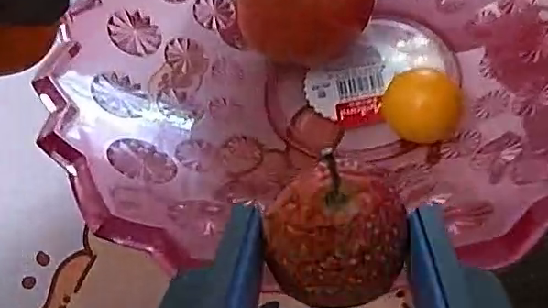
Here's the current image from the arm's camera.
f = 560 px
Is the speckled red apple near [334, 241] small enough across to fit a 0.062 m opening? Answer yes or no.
Yes.

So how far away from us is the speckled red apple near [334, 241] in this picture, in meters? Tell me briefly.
Maybe 0.106 m.

